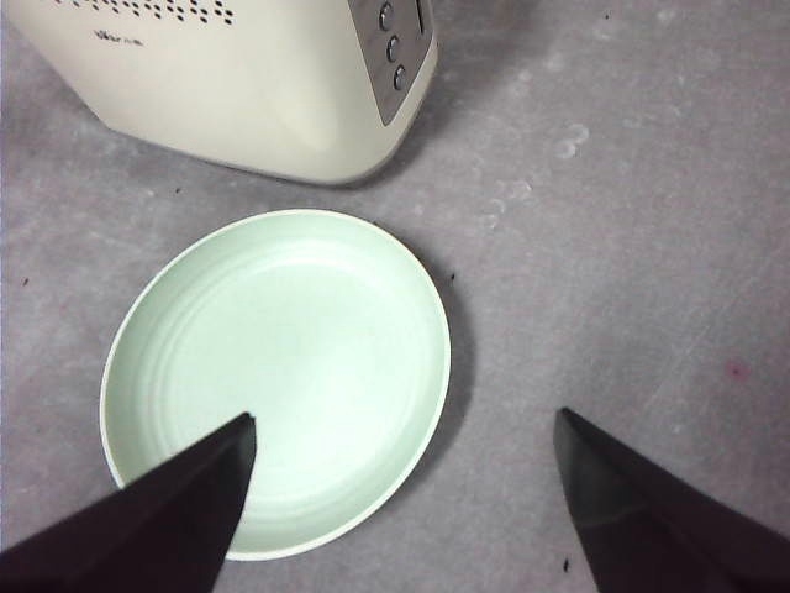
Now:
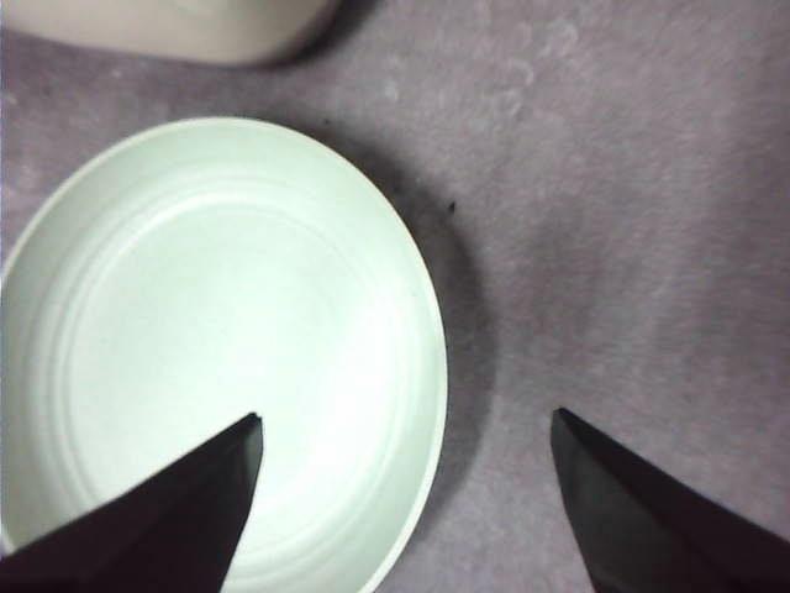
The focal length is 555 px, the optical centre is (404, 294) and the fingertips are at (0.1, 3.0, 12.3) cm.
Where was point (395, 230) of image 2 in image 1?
[422, 281]
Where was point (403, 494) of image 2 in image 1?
[408, 448]
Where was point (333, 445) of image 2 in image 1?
[363, 418]
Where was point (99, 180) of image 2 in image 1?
[222, 241]
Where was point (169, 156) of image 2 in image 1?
[272, 231]
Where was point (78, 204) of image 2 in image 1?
[204, 255]
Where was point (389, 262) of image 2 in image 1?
[413, 302]
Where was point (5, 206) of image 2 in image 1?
[130, 259]
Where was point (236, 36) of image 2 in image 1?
[324, 167]
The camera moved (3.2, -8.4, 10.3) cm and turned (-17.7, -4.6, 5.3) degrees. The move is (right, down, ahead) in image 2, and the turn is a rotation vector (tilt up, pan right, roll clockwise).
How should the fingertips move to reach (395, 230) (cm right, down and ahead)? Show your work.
Match in image 1: (422, 281)
Lens distortion: small
Corrected for the turn = (422, 281) rotated by (17.7, 4.6, -5.3) degrees = (460, 98)
Disparity in y = 98 - 230 = -132 px
Pixels from centre = 98 - 294 = -196 px
Depth = (focal length · move down - pixels from centre · move ahead) / disparity = (555 · (-8.4) - (-196) · 10.3) / (-132) = (-4662 - (-2018.8)) / (-132) = -2643.2 / (-132) = 20.0 cm
Right of the camera = (x - centre x) · depth / focal length = (395 - 404) · 20.0 / 555 = -0.3 cm
Down from the camera = (y - centre y) · depth / focal length = (230 - 294) · 20.0 / 555 = -2.3 cm
From the fingertips = (right, down, depth) - fingertips = (-0.3, -2.3, 20.0) - (0.1, 3.0, 12.3) = (-0.4, -5.3, 7.7) cm
Between the fingers? no
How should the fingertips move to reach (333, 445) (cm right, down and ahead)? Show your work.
Match in image 1: (363, 418)
Lens distortion: small
Corrected for the turn = (363, 418) rotated by (17.7, 4.6, -5.3) degrees = (412, 246)
Disparity in y = 246 - 445 = -199 px
Pixels from centre = 246 - 294 = -48 px
Depth = (focal length · move down - pixels from centre · move ahead) / disparity = (555 · (-8.4) - (-48) · 10.3) / (-199) = (-4662 - (-494.4)) / (-199) = -4167.6 / (-199) = 20.9 cm
Right of the camera = (x - centre x) · depth / focal length = (333 - 404) · 20.9 / 555 = -2.7 cm
Down from the camera = (y - centre y) · depth / focal length = (445 - 294) · 20.9 / 555 = 5.7 cm
From the fingertips = (right, down, depth) - fingertips = (-2.7, 5.7, 20.9) - (0.1, 3.0, 12.3) = (-2.8, 2.7, 8.6) cm
Between the fingers? no
